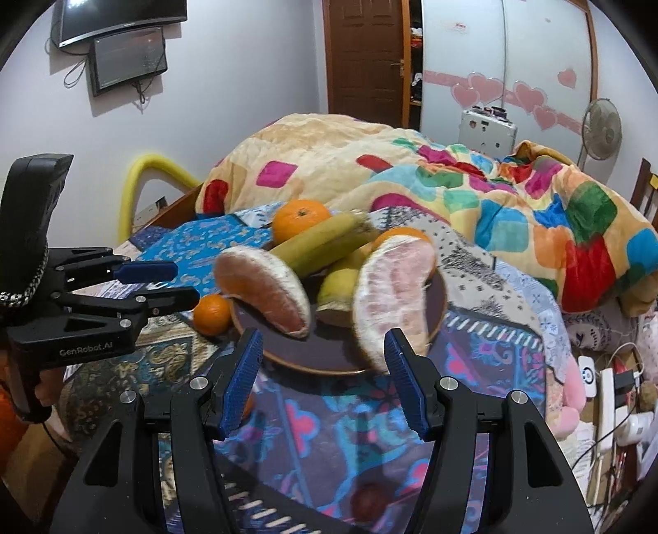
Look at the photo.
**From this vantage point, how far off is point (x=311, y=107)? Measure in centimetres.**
225.1 cm

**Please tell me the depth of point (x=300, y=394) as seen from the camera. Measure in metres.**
0.167 m

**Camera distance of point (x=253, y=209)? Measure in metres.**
0.444 m

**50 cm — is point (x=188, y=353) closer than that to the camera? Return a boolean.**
true

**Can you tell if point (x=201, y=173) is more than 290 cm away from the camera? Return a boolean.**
false

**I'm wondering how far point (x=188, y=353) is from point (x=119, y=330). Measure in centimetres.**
10.8 cm

